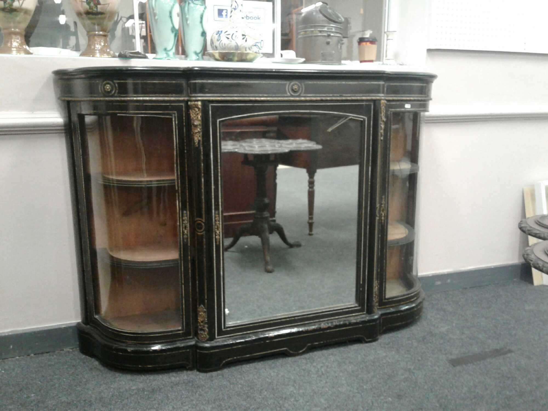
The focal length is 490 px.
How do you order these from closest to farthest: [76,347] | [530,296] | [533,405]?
1. [533,405]
2. [76,347]
3. [530,296]

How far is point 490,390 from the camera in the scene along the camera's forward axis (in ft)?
5.11

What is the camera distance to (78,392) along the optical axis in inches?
60.8

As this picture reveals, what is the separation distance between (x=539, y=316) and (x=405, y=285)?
2.00 ft

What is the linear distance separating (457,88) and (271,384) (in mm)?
1496

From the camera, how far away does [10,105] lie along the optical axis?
5.30ft

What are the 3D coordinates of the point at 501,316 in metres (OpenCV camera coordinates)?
(0.97, 0.47, 2.07)

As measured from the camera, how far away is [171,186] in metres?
1.57

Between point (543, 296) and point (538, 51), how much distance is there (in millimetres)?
1140

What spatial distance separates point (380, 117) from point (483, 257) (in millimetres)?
1116

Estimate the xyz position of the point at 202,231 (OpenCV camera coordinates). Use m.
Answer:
(-0.23, 0.09, 1.59)

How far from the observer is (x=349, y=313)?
1.82 meters

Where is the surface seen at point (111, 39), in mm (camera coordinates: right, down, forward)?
(-611, -625, 1831)

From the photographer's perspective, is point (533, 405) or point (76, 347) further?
point (76, 347)

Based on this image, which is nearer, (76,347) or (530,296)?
(76,347)

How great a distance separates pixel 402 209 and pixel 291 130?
62 cm

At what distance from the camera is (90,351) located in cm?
176

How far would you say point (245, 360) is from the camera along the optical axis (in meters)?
1.72

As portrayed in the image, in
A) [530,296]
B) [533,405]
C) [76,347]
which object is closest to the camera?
[533,405]

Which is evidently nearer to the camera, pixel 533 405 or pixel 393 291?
pixel 533 405

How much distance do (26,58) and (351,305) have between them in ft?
4.66

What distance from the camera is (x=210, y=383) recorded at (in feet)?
5.23

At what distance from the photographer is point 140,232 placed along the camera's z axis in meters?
1.65
